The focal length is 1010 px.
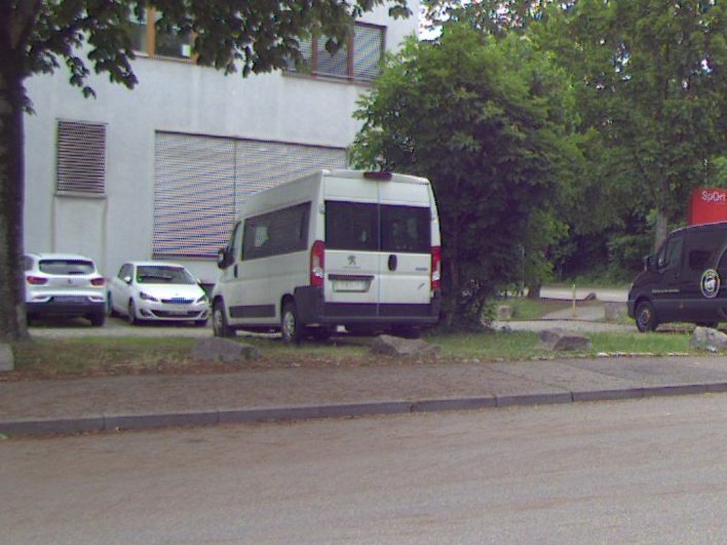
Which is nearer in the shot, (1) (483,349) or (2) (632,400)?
(2) (632,400)

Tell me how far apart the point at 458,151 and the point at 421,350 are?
16.9 ft

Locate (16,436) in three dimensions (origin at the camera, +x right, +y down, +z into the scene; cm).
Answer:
(-277, 129, 872)

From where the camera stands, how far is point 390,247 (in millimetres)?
14667

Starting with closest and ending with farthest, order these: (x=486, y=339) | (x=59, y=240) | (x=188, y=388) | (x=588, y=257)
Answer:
(x=188, y=388), (x=486, y=339), (x=59, y=240), (x=588, y=257)

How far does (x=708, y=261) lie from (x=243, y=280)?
375 inches

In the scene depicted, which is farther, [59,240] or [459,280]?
[59,240]

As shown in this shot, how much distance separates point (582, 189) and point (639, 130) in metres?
9.50

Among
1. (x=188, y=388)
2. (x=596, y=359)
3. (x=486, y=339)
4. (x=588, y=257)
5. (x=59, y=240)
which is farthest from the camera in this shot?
(x=588, y=257)

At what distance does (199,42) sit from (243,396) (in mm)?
7243

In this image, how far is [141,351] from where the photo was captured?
1260cm

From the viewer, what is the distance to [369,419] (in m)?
9.53

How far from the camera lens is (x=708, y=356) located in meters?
13.9

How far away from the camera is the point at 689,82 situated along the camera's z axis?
26.8 meters

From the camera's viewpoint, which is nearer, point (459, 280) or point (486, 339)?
point (486, 339)

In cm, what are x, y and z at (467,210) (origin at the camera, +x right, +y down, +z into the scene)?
(205, -115, 1942)

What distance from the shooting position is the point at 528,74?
18.3m

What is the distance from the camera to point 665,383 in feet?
38.7

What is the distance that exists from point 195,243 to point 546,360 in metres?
18.4

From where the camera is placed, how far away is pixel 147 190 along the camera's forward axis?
29.4 metres

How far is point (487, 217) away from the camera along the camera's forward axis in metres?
17.9

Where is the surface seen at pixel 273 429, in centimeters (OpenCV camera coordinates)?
(-75, 131, 895)

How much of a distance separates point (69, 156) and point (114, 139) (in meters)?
1.25
